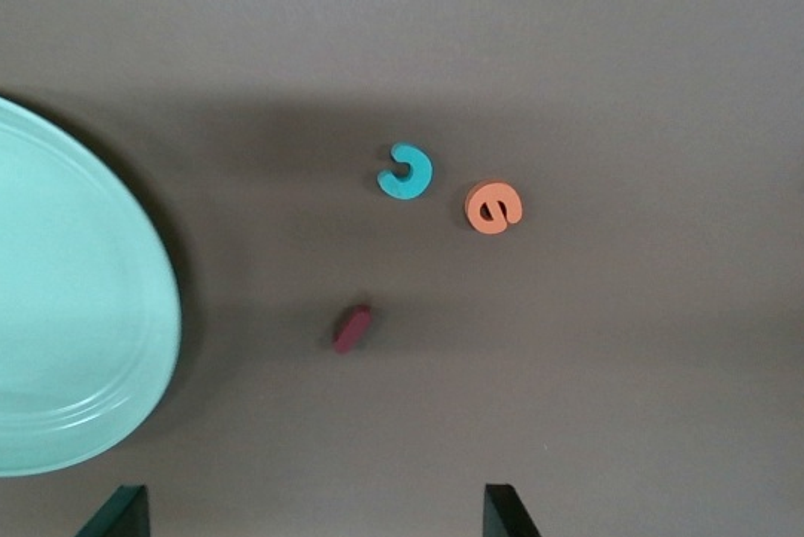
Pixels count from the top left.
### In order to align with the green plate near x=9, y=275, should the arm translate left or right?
For the green plate near x=9, y=275, it's left.

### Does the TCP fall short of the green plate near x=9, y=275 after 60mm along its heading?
Yes

